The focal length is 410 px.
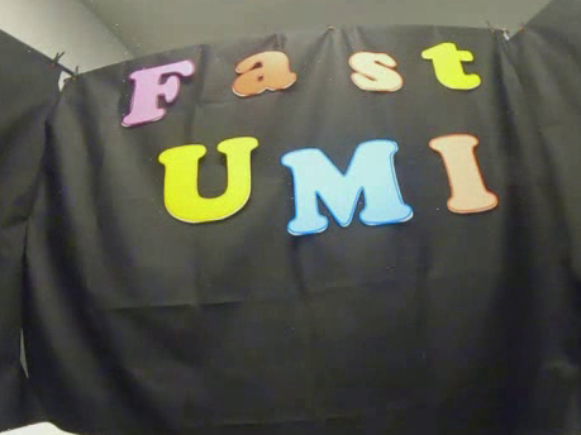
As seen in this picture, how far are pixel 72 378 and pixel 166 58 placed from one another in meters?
1.298

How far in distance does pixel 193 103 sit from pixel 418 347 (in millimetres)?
1120

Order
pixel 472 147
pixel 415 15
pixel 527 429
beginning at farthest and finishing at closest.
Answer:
pixel 415 15 > pixel 472 147 > pixel 527 429

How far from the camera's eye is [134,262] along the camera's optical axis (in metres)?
1.152

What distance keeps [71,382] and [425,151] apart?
52.58 inches

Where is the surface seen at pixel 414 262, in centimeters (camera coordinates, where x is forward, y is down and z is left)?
(109.6, 13.5, -34.0)

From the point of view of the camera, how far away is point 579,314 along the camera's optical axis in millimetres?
914

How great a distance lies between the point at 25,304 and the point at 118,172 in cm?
57.2

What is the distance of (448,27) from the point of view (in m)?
1.386

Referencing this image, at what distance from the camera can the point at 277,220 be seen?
1163 millimetres

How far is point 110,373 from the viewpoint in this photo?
106.6 centimetres

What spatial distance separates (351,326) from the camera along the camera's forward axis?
1.054 metres

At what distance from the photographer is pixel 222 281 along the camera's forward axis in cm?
111.9

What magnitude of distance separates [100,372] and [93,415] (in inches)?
6.17

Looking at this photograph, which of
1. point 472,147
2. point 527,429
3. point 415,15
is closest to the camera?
point 527,429

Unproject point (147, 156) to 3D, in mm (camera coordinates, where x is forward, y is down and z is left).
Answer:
(1275, -240, 456)

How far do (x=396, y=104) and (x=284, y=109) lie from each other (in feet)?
1.165

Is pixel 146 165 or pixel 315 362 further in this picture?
pixel 146 165

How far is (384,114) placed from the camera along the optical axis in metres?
1.258

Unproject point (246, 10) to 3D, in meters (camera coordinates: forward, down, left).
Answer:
(2.059, -1.350, 0.264)

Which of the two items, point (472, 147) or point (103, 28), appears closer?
point (472, 147)

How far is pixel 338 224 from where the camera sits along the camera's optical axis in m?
1.148

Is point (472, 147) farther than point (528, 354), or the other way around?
point (472, 147)
